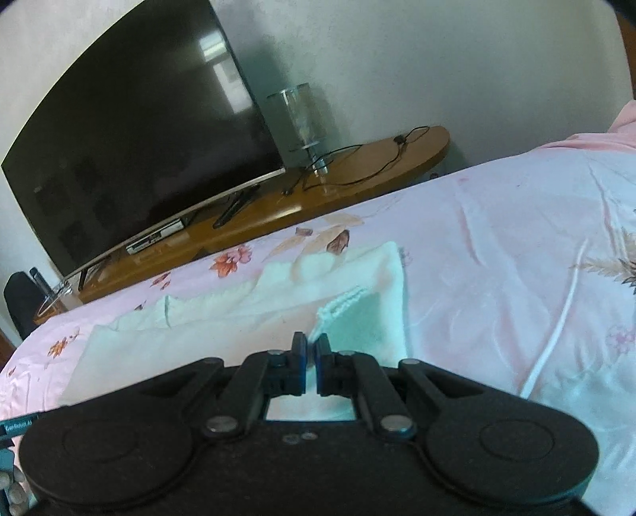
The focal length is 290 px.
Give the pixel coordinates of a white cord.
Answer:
[548, 351]

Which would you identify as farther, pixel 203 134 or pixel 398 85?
pixel 398 85

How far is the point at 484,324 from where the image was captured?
0.572 ft

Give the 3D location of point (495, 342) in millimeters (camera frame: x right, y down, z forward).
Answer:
(117, 45, 160)

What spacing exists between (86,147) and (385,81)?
3.416 ft

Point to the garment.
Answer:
(238, 317)

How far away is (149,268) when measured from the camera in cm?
84.6

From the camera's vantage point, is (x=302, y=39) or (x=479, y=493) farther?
(x=302, y=39)

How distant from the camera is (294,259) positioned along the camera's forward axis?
1.074 feet

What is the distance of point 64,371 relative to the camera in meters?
0.33

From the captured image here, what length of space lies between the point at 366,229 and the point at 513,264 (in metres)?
0.17

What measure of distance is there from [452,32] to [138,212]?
1263mm

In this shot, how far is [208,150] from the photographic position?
77.7 cm

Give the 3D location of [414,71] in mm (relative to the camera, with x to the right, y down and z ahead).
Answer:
(356, -679, 811)

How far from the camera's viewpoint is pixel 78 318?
0.47m

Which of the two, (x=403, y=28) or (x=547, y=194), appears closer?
(x=547, y=194)

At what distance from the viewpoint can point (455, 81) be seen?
0.81 metres

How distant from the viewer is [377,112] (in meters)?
0.91

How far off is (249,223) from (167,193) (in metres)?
0.34
